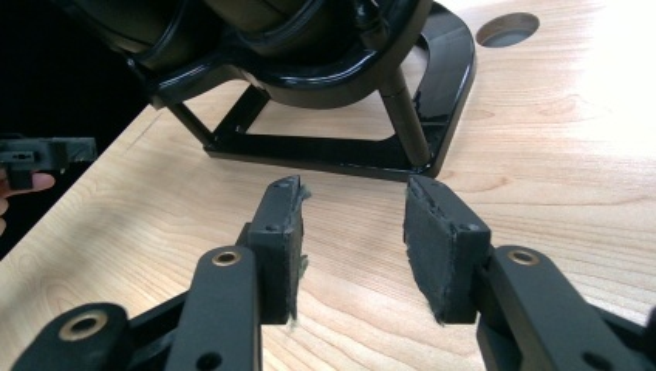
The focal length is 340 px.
distance from camera to the tabletop at (509, 28)? Use millimetres. No need to be exact.
308
So is the spot at (200, 209) further from the camera than 500 mm, would you say? Write 1 for yes and 0 for no.
0
The spot at (381, 221) and the spot at (161, 322): which one is nearer to the camera?
spot at (161, 322)
Does the spot at (376, 343) sit beyond the 400 mm mark from the camera? Write 1 for yes and 0 for no.
0
The spot at (497, 251) further away than the spot at (607, 99)? Write 1 for yes and 0 for no.
0
Guess how far the spot at (509, 56) is from the lens. Use millimetres. No need to be exact.
275
How far are the spot at (161, 322) and the tabletop at (509, 28) from each other? Use millimetres. No need to be exact.
359
